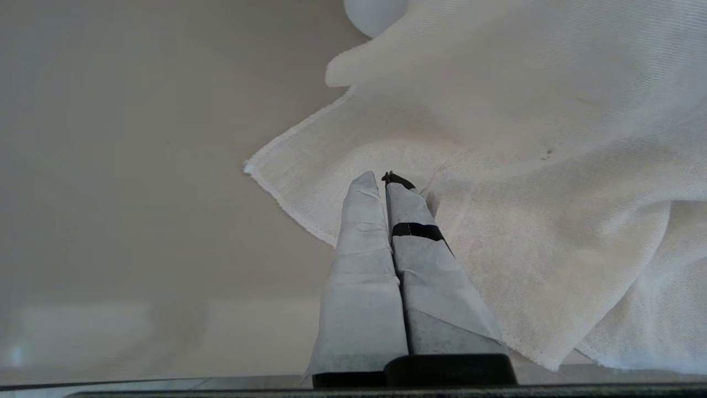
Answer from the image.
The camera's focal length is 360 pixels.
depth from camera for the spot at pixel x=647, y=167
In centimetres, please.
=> Somewhere near 16.6 cm.
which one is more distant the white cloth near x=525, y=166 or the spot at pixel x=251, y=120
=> The spot at pixel x=251, y=120 is farther.
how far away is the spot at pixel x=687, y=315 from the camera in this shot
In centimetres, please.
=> 17.4 cm from the camera.
